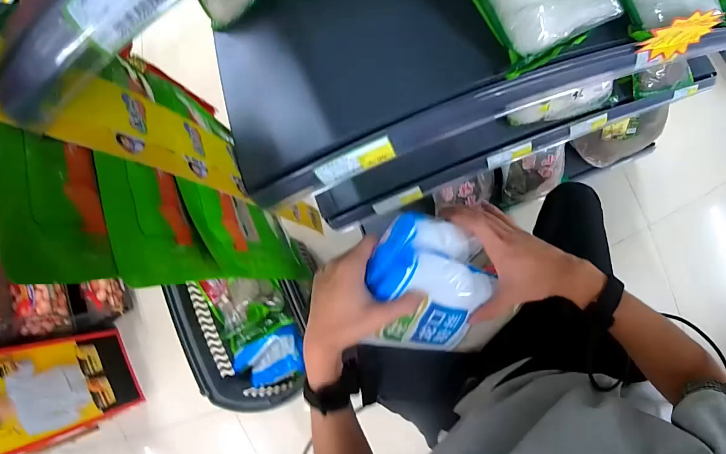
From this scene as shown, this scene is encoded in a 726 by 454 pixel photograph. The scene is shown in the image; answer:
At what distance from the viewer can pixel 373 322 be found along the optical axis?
375mm

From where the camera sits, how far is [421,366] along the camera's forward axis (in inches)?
22.56

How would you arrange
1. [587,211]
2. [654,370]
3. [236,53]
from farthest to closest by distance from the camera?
1. [587,211]
2. [236,53]
3. [654,370]

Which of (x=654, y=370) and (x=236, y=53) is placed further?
(x=236, y=53)

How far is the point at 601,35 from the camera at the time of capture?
313 millimetres

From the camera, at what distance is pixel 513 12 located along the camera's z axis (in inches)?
11.90

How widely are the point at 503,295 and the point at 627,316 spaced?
14.6 centimetres

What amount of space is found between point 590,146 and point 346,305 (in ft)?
2.60

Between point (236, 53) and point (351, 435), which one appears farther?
point (236, 53)

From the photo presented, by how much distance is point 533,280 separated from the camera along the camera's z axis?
14.88 inches

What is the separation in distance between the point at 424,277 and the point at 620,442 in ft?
0.83

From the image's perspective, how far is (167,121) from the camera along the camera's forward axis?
0.954 ft

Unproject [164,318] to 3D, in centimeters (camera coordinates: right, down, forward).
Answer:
(-83.6, 36.0, 137.9)

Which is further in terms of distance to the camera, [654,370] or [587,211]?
[587,211]

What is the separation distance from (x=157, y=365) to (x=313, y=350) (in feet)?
4.51

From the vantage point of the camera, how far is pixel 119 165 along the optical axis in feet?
0.69

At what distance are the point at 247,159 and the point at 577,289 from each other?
0.39m

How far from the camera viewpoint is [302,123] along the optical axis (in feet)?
1.31

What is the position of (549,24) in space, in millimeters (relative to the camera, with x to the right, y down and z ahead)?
(174, -204, 299)

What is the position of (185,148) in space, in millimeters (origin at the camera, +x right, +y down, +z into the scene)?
(-160, -71, 308)

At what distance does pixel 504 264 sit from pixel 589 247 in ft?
1.18

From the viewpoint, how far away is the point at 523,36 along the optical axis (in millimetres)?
308

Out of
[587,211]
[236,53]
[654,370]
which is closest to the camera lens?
[654,370]
